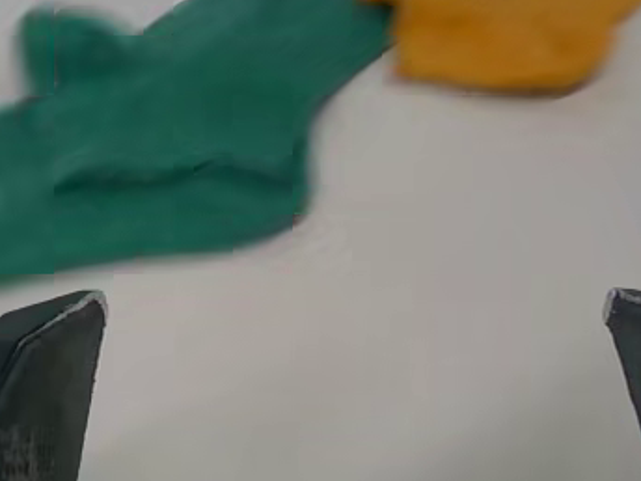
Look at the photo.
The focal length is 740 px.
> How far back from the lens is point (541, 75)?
26.1 centimetres.
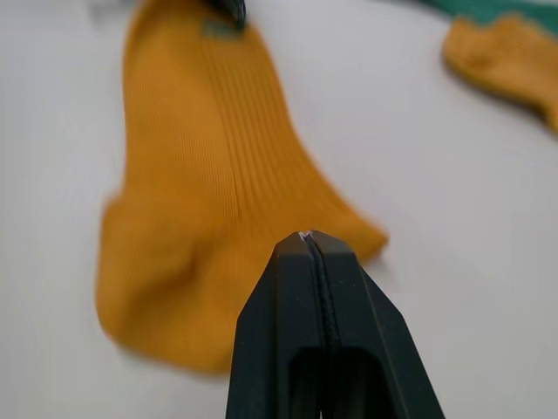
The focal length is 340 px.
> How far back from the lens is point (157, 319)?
10.9 centimetres.
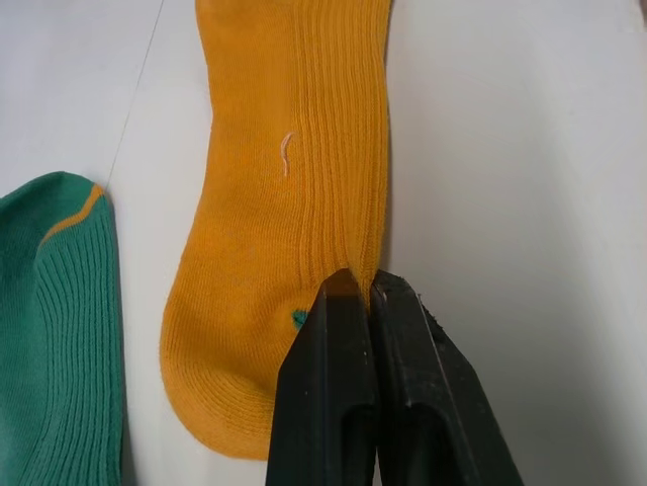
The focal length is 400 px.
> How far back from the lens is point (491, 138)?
11.2 centimetres.
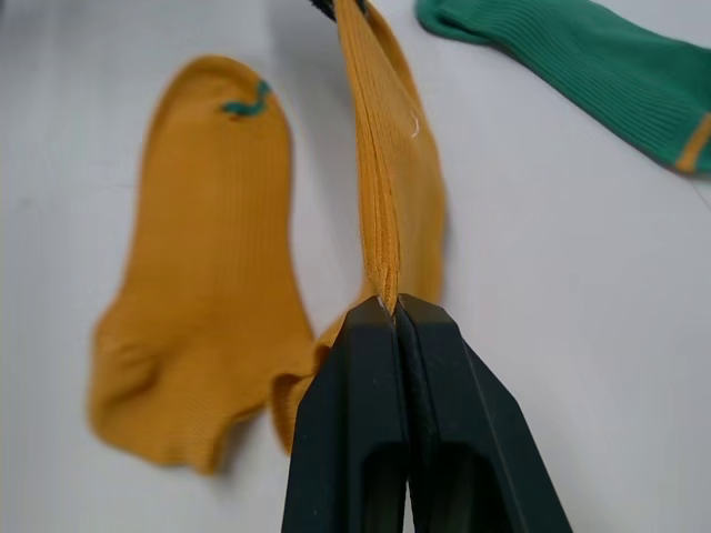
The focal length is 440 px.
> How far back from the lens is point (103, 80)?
24.8 centimetres.
